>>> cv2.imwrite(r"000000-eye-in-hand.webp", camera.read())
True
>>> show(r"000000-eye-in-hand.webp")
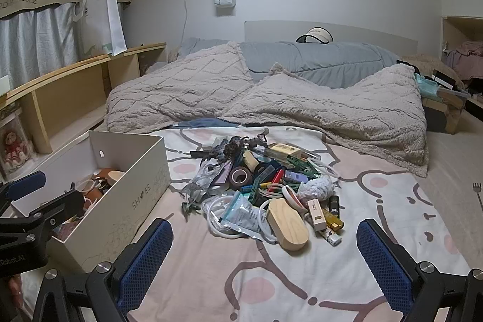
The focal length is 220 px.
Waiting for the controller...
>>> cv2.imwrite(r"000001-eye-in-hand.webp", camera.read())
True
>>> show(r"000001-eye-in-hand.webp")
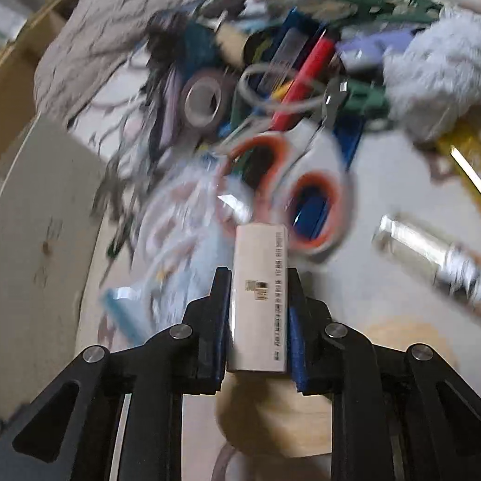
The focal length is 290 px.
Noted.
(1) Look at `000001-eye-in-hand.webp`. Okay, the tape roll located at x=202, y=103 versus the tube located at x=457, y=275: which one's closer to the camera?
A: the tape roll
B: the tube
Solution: B: the tube
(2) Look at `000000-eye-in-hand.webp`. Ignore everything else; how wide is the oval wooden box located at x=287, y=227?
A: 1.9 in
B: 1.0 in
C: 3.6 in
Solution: A: 1.9 in
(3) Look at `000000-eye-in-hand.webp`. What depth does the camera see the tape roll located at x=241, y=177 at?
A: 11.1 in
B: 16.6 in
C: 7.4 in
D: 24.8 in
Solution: B: 16.6 in
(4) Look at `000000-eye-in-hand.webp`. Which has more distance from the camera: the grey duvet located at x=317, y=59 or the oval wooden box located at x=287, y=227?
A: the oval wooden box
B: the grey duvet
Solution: B: the grey duvet
